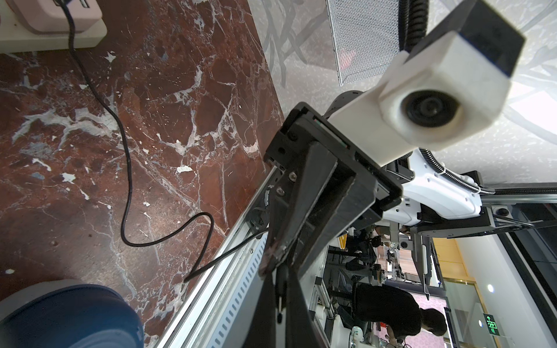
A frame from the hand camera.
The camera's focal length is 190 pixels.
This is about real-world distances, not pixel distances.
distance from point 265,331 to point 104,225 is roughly 25.2 centimetres
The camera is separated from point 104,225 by 22.3 centimetres.
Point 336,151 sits 12.9 centimetres from the camera.
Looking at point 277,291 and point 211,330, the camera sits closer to point 277,291.
